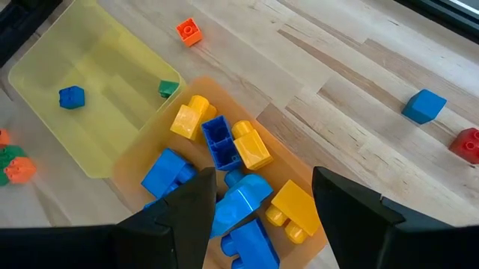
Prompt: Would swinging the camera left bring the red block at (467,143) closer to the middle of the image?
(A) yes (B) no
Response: (B)

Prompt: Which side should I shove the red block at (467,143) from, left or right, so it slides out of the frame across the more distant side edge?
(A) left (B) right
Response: (B)

